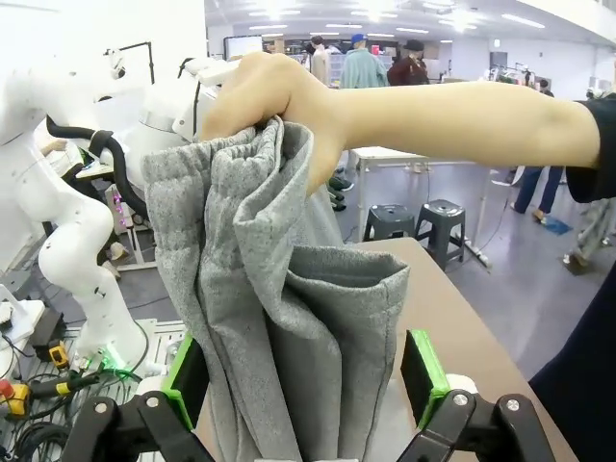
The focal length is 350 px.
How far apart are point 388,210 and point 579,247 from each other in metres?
1.492

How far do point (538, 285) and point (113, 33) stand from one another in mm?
4659

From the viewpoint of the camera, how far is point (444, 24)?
216.21 inches

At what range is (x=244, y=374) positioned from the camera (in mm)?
110

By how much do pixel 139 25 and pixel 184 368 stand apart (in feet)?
13.833

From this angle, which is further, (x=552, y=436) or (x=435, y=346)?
(x=435, y=346)

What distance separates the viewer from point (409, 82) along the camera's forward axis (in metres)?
3.498

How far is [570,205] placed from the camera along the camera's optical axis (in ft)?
9.707

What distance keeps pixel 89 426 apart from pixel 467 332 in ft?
2.296

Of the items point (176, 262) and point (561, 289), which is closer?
point (176, 262)

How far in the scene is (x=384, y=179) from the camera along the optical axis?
12.394 ft

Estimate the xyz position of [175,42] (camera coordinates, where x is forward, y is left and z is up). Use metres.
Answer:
(3.250, 1.469, 2.198)

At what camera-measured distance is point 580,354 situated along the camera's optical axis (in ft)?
1.381

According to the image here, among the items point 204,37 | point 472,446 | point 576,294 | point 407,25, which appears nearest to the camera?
point 472,446

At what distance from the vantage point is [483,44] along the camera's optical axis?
18.398 feet

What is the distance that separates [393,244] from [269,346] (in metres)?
0.891

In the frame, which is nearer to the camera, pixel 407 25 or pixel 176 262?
pixel 176 262

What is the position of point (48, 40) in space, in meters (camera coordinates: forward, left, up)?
(2.597, 2.858, 2.204)

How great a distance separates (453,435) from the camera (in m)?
0.076

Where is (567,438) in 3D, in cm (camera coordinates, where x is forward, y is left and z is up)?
(39.9, -43.7, -33.3)

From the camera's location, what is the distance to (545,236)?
8.178 ft

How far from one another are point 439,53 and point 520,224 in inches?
200.42

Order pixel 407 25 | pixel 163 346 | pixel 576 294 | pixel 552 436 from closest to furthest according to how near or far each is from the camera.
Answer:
1. pixel 552 436
2. pixel 163 346
3. pixel 576 294
4. pixel 407 25
